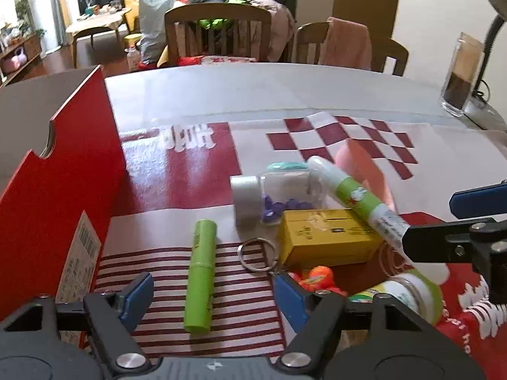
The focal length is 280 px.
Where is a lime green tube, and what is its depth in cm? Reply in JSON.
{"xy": [201, 280], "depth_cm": 17.3}
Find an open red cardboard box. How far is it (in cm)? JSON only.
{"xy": [41, 201], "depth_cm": 12.3}
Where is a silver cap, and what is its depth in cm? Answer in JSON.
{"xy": [245, 200], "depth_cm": 19.5}
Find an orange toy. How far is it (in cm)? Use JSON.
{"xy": [318, 276], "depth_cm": 15.4}
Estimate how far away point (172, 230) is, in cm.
21.7
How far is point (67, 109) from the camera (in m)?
0.15
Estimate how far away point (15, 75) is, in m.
2.41
